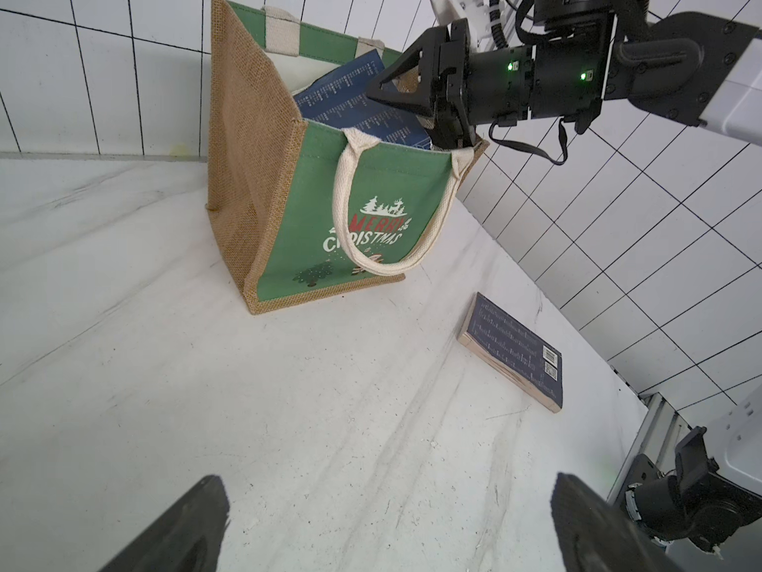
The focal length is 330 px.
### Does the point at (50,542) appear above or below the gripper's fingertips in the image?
below

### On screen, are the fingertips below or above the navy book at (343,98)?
below

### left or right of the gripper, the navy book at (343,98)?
left

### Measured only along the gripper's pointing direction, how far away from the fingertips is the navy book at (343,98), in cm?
37.7

